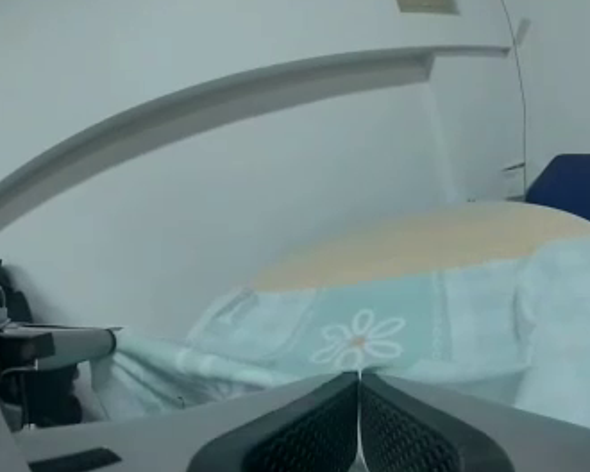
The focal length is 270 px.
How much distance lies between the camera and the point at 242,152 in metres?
1.187

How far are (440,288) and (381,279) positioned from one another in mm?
139

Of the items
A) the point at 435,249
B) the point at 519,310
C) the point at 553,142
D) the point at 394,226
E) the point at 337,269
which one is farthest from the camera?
the point at 553,142

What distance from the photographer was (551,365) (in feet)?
0.604

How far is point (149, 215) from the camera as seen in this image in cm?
117.4

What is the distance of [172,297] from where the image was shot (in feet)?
4.109

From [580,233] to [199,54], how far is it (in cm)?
132.0

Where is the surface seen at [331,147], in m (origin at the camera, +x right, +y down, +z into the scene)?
(0.161, -0.420, 1.239)

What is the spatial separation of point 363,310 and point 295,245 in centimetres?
85.0

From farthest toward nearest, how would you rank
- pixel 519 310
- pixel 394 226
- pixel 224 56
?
1. pixel 224 56
2. pixel 394 226
3. pixel 519 310

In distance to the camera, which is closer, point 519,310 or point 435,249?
point 519,310

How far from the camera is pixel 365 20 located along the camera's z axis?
99.4 cm

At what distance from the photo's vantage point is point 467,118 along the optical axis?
48.18 inches

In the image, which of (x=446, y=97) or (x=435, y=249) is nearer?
(x=435, y=249)

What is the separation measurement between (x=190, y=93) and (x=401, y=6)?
1.045 meters

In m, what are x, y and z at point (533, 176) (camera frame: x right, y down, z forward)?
(1.522, -0.411, 1.287)

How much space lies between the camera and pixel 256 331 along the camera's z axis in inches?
21.16

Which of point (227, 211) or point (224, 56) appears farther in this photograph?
point (227, 211)

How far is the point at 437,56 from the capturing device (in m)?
1.128

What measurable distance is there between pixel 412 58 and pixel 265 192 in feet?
3.444

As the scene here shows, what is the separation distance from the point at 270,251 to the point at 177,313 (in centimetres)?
53.4

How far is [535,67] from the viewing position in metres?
1.018

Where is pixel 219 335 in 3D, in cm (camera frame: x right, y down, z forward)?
(-17.0, 21.1, 58.1)
